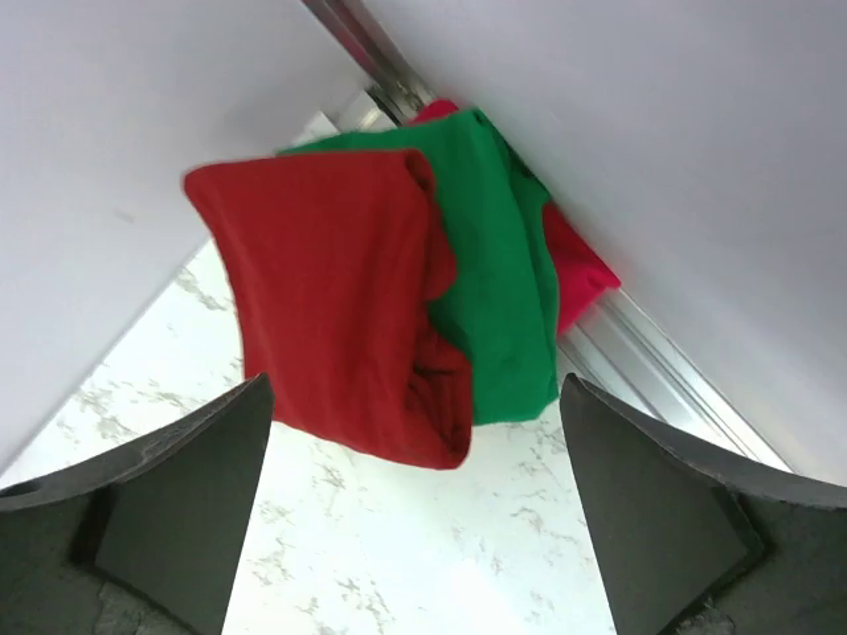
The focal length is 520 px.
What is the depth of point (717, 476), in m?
0.078
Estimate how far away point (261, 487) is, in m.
0.418
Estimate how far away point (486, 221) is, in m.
0.300
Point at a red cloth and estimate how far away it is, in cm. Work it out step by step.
Pixel: (334, 245)
Endpoints: (310, 154), (350, 448)
Apparent span = sqrt((350 - 310)**2 + (448 - 154)**2) = 297 px
Real span ~ 17.7 cm
Depth = focal length * real span / apparent span = 520 * 17.7 / 297 = 31.0 cm
